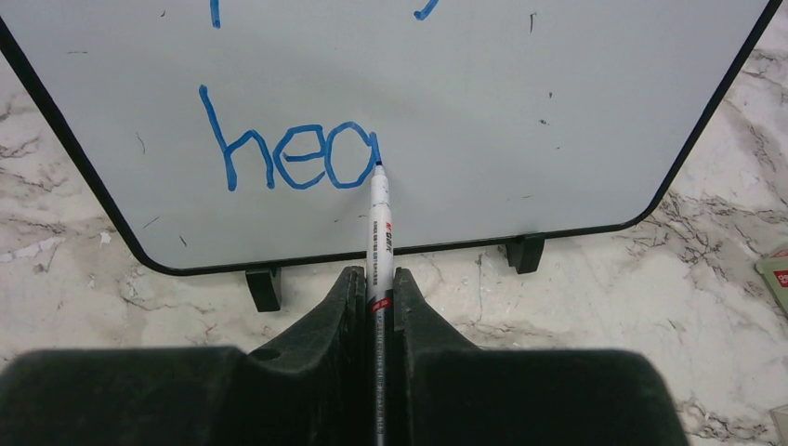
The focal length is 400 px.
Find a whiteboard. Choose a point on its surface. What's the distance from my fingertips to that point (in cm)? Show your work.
Where the fingertips would meet: at (382, 277), depth ~ 14.9 cm
Whiteboard: at (529, 106), depth ~ 18.3 cm
Forward = object depth - fingertip depth = 18.3 - 14.9 = 3.4 cm
Right of the fingertips ~ 6.6 cm
Down from the fingertips ~ -7.4 cm
Total distance = sqrt(forward**2 + right**2 + down**2) = sqrt(3.4**2 + 6.6**2 + (-7.4)**2) = 10.5 cm
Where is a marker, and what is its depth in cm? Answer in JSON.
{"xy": [378, 248], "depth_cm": 13.4}
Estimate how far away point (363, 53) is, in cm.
15.6
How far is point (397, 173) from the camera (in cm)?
19.9
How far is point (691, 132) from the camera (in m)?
0.21
